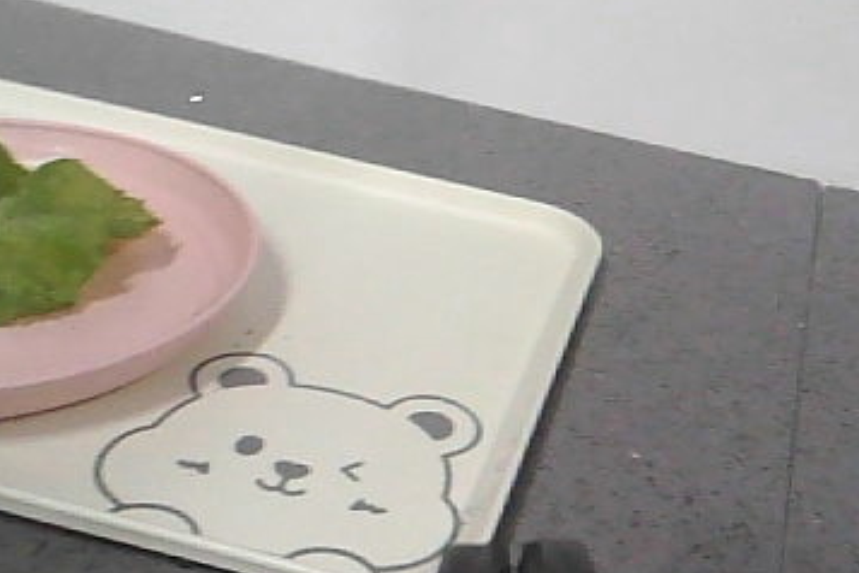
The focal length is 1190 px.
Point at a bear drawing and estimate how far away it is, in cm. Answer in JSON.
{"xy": [280, 465], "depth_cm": 38.8}
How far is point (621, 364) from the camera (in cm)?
47.8
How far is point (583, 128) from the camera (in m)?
0.697
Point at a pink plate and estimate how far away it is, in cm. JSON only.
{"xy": [167, 280], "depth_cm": 46.6}
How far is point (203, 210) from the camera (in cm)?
49.5
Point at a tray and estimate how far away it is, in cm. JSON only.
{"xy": [338, 436], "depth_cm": 40.6}
